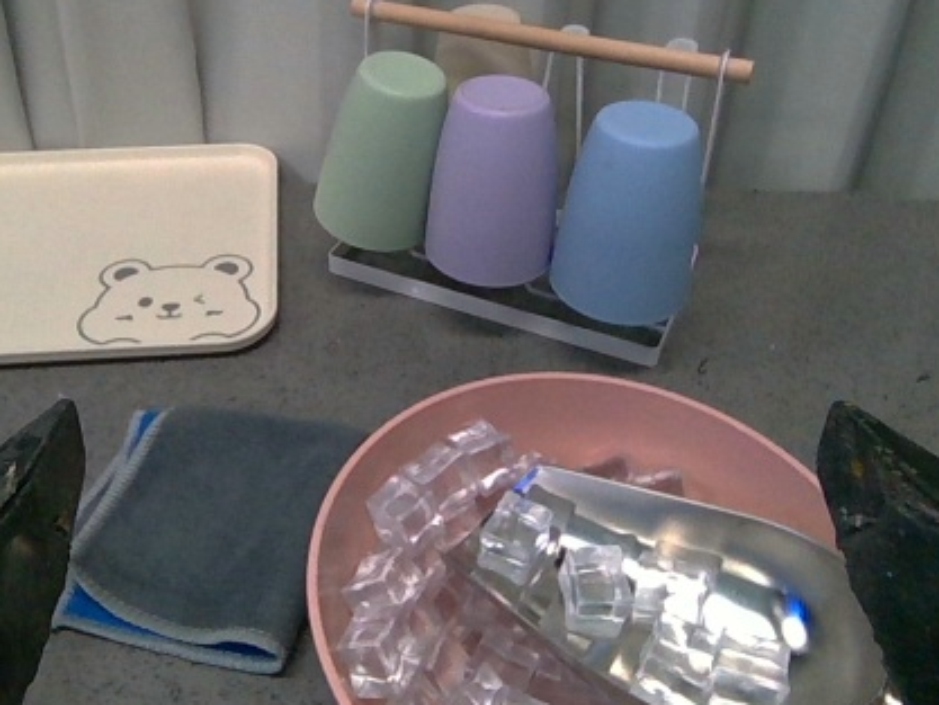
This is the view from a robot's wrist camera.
> side-to-side offset of the pink bowl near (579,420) from fingertips
Answer in inches. Round it.
3 inches to the right
> Guess how far the pink bowl is from the lens. Answer in inches. Round it.
15 inches
